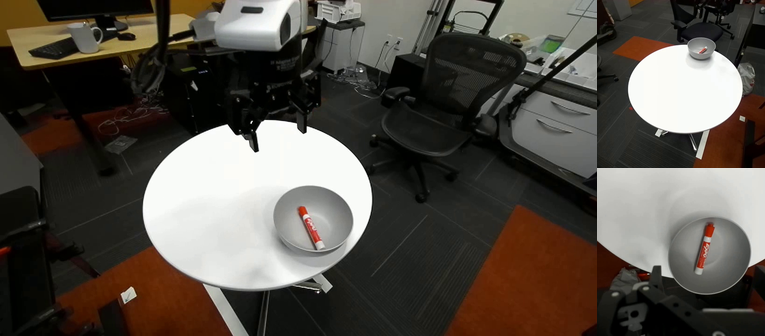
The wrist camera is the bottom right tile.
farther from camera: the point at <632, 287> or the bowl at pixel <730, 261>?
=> point at <632, 287>
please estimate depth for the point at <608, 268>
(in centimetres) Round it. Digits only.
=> 115
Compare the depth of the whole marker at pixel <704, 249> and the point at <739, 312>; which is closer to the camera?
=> point at <739, 312>
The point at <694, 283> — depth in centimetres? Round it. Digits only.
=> 39
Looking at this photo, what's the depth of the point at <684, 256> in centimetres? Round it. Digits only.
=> 41
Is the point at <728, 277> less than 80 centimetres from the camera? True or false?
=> true
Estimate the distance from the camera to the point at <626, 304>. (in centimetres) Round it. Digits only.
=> 11
